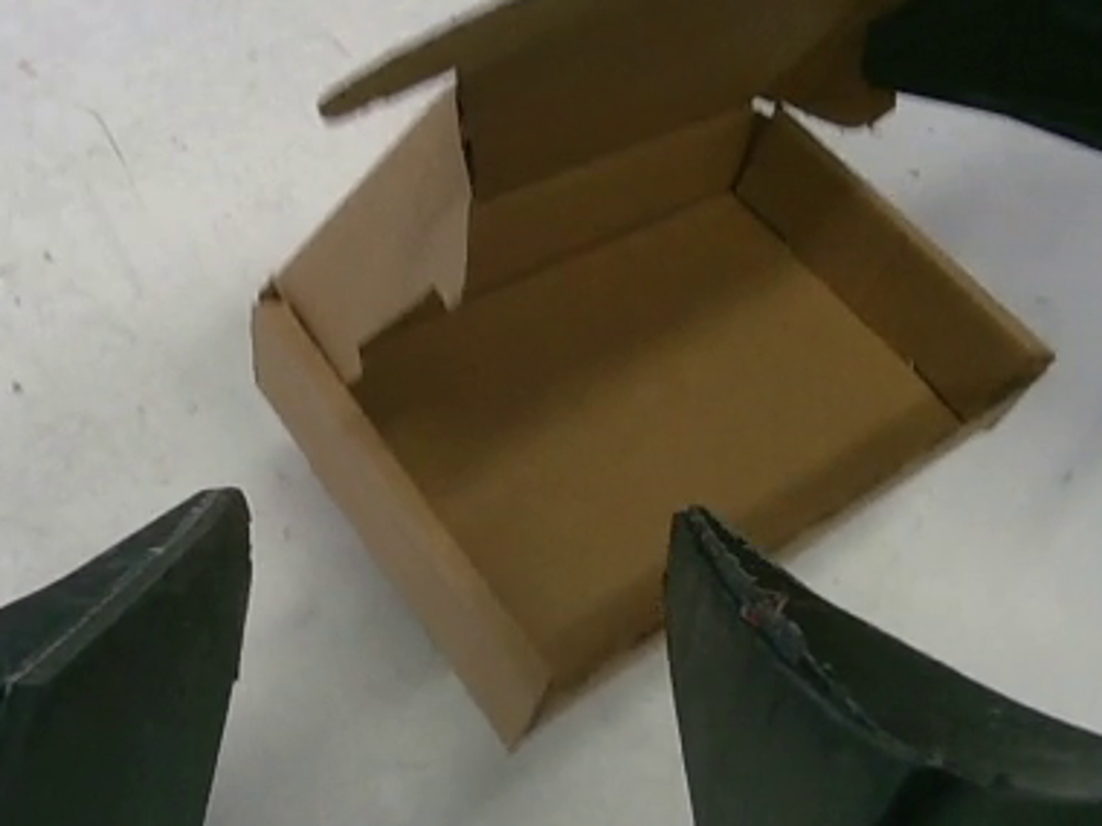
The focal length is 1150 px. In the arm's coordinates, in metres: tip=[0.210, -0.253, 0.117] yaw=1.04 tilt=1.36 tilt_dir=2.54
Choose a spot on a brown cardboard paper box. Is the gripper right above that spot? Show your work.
Brown cardboard paper box: pixel (607, 302)
Where the gripper would land: (405, 588)
Error right in the picture ≈ 0.046 m
Error up in the picture ≈ 0.073 m
Picture right, in the arm's axes = (cos(yaw), sin(yaw)) = (cos(1.04), sin(1.04)) = (0.506, 0.862)
Picture up, in the arm's axes = (-sin(yaw), cos(yaw)) = (-0.862, 0.506)
Move = error right × picture right + error up × picture up = 0.046 × (0.506, 0.862) + 0.073 × (-0.862, 0.506) = (-0.040, 0.077) m
Goal = tip + move = (0.210, -0.253) + (-0.040, 0.077) = (0.170, -0.176) m
Distance to move = √((-0.040)² + 0.077²) = 0.087 m
Lined up (within 0.02 m)? 0.087 ≥ 0.02, so no
